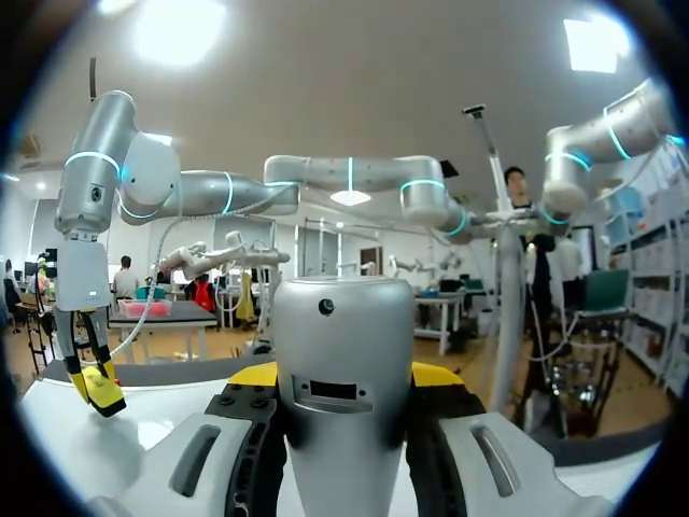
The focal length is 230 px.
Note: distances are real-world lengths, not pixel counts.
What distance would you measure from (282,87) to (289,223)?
10.586ft

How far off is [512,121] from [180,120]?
11.694 ft

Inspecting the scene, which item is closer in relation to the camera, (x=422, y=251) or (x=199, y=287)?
(x=199, y=287)

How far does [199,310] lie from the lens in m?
1.377

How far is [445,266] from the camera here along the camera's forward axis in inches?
132.10

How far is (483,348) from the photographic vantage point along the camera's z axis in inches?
105.79

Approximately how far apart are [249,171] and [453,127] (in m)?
2.939

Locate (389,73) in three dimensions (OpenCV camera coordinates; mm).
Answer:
(327, -1610, 1377)

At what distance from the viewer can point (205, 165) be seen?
267.0 cm

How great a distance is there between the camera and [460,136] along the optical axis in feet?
7.055

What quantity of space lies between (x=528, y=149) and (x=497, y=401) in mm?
2910

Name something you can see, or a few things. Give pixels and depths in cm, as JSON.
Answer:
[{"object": "grey probe", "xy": [342, 339], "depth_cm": 6.6}]

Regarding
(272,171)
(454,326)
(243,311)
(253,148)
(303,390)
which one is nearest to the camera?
(303,390)

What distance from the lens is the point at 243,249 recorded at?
1.324 meters

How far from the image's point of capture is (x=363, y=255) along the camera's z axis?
519.1cm

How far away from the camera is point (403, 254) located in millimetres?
4772

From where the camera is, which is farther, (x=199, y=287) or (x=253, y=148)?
(x=199, y=287)

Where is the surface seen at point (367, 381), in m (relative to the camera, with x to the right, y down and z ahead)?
(0.006, 0.037, 0.066)
